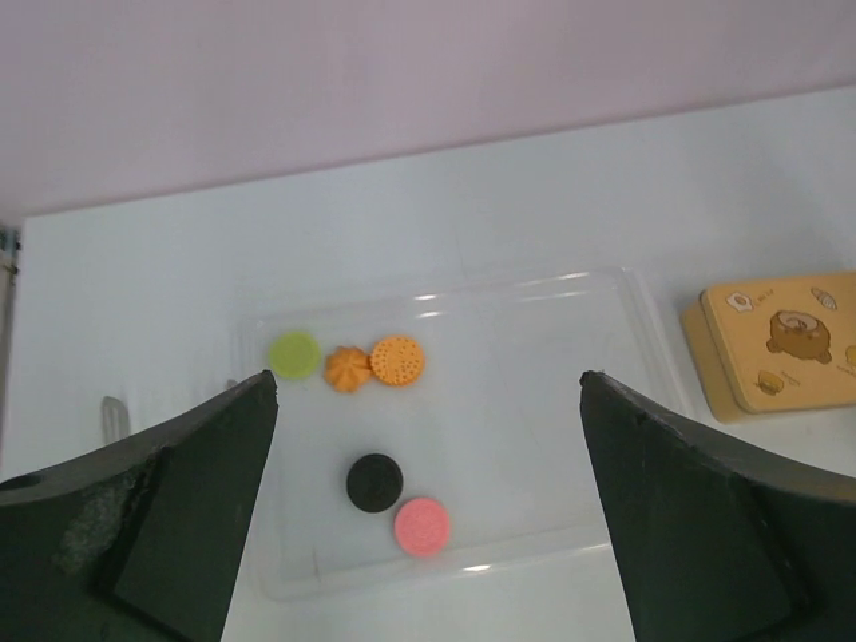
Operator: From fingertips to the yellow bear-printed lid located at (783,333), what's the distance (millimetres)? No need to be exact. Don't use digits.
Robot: Four hundred twenty-two millimetres
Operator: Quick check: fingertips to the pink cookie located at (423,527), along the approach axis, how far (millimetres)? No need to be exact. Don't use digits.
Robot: Fifty-seven millimetres
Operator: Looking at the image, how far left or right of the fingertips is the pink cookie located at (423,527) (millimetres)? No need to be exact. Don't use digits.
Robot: Five millimetres left
